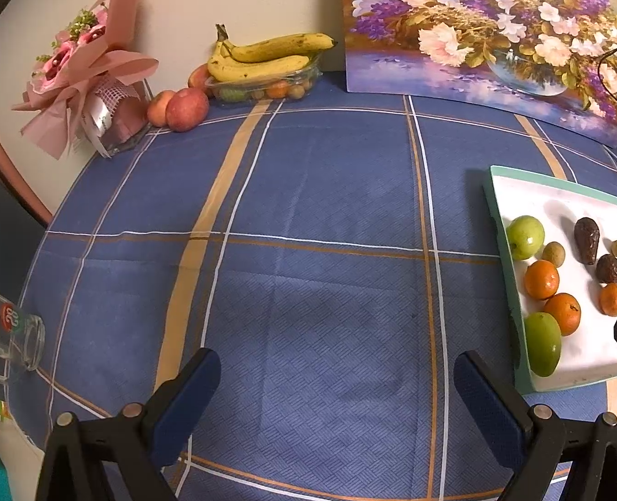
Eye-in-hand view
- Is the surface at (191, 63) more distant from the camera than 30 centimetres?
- yes
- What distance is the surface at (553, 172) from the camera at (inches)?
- Looking through the camera, the surface at (553, 172) is about 10 inches away.
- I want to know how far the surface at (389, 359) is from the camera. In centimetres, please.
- The surface at (389, 359) is at a depth of 19 centimetres.
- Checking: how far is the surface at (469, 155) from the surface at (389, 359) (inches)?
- The actual distance between the surface at (469, 155) and the surface at (389, 359) is close to 10 inches.
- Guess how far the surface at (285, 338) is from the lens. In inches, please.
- Looking through the camera, the surface at (285, 338) is about 8 inches away.
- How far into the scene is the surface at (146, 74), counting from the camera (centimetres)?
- In camera coordinates, the surface at (146, 74) has a depth of 29 centimetres.
